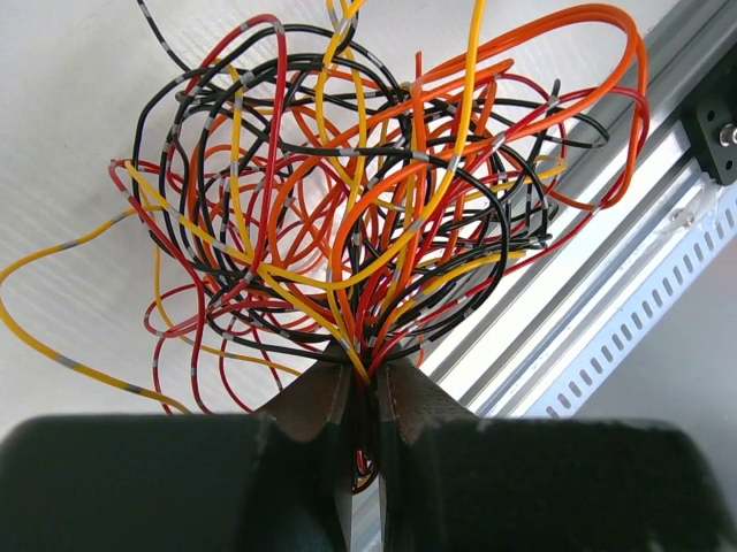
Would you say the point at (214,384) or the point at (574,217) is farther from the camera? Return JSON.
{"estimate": "point at (574,217)"}
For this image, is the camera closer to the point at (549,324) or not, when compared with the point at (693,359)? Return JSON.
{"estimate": true}
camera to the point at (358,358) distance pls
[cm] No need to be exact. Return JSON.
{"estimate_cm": 11}
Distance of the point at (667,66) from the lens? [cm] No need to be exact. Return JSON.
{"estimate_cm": 26}
